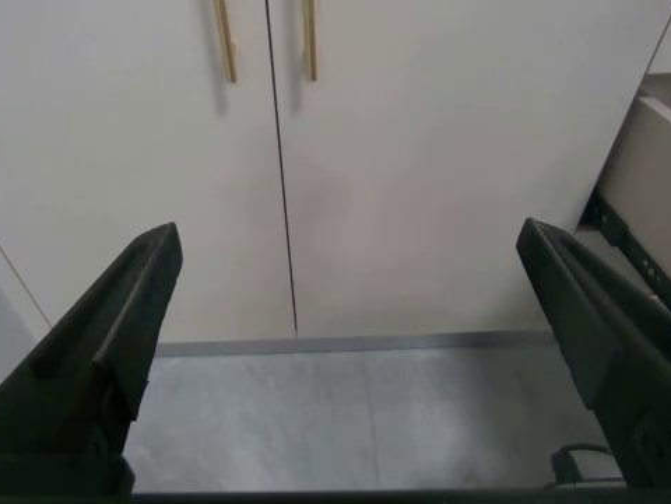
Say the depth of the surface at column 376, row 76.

Close to 499mm.

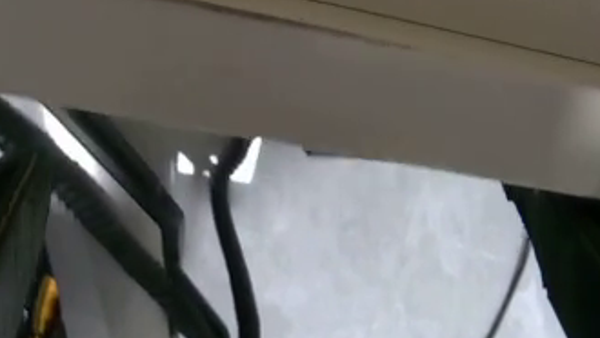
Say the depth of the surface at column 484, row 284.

Close to 814mm.

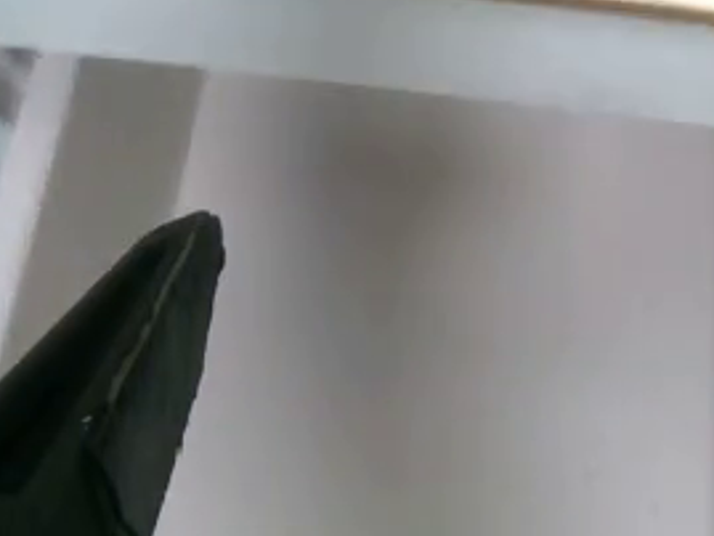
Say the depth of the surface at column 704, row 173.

Close to 466mm.

